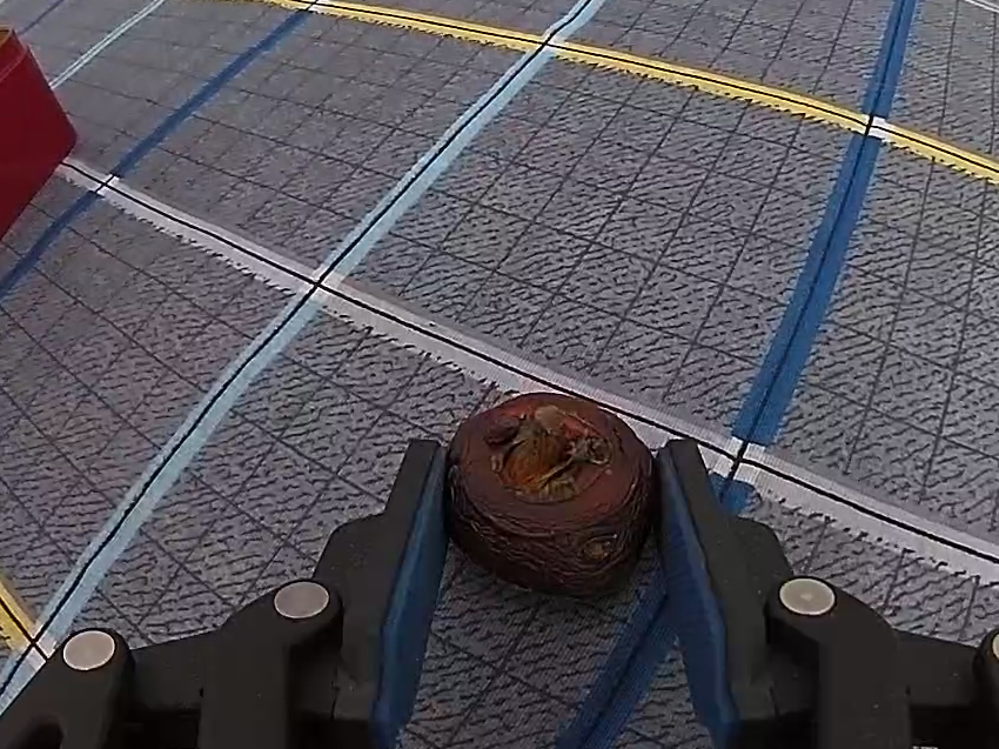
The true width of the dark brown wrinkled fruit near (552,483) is 3.2 cm.
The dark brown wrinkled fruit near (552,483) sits 10.8 cm from the camera.
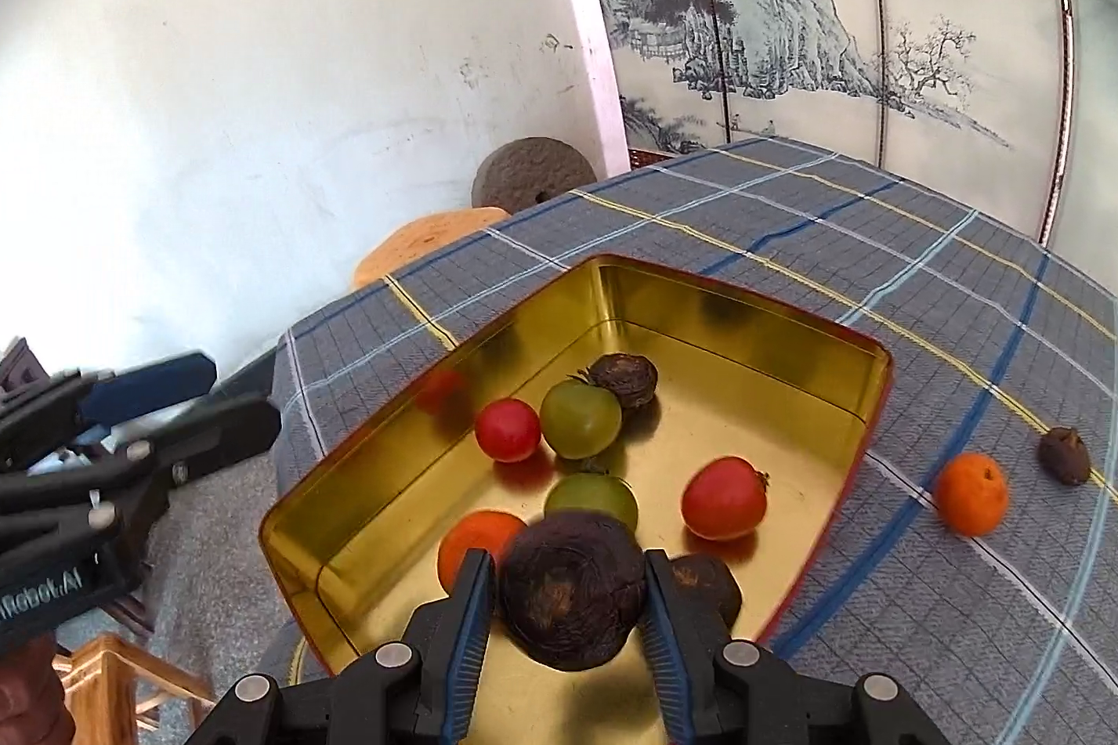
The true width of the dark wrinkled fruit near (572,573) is 3.3 cm.
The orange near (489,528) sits 17.3 cm from the camera.
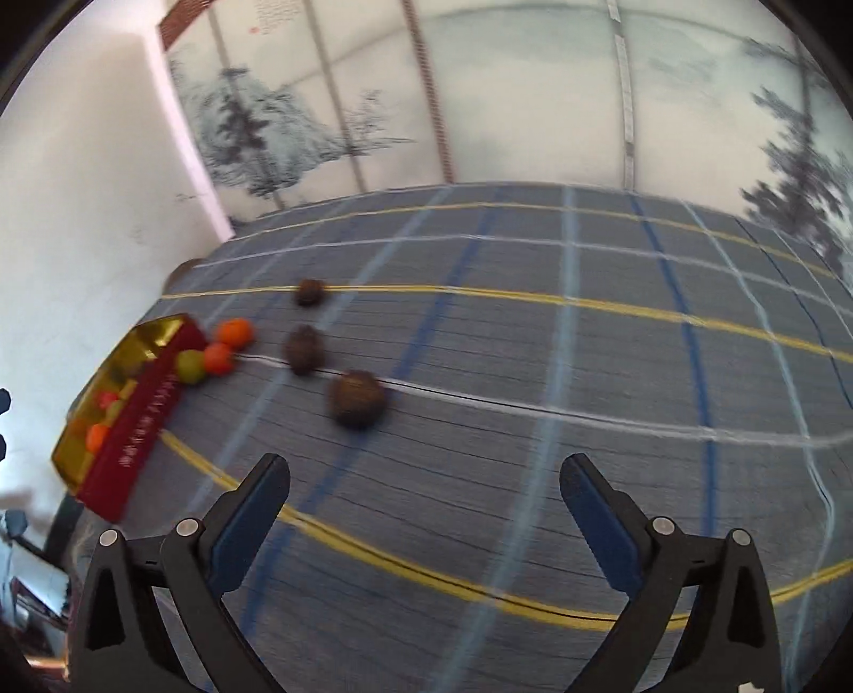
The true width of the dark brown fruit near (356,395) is 3.7 cm.
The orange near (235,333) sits 27.8 cm from the camera.
